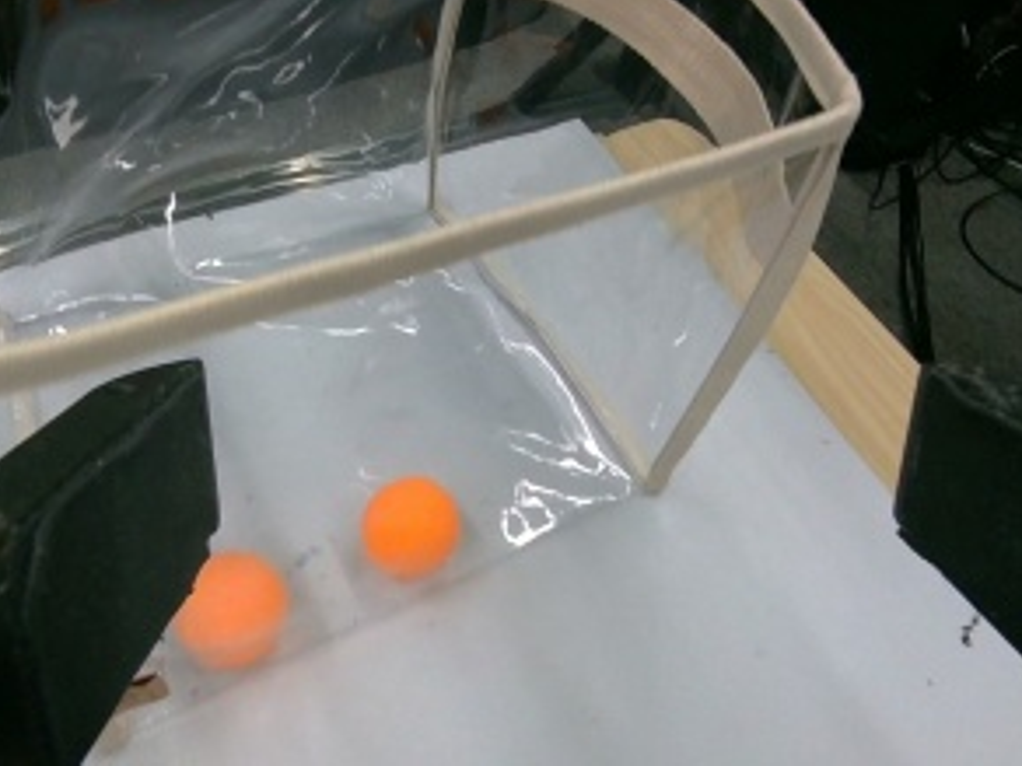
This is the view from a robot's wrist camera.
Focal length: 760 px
Do you know how wide the orange ball at pixel (407, 526) is, in millimetres? Digits only.
42
Give the depth of the orange ball at pixel (407, 526) relative to the camera. Use millimetres. Digits only.
302
